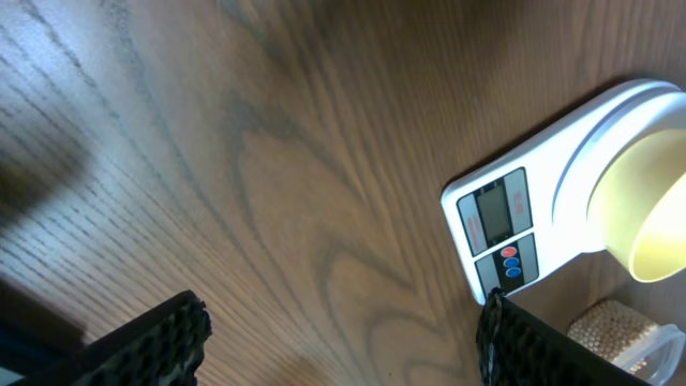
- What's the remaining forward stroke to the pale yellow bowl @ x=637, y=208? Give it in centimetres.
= 12.6
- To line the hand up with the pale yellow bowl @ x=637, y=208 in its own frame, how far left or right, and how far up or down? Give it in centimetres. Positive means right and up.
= 18.9, -3.5
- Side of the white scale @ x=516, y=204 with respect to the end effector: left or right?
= right
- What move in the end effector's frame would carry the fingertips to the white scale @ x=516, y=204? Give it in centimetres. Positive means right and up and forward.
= 12.9, -5.0, 16.0
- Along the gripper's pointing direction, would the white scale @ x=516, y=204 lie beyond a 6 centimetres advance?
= Yep
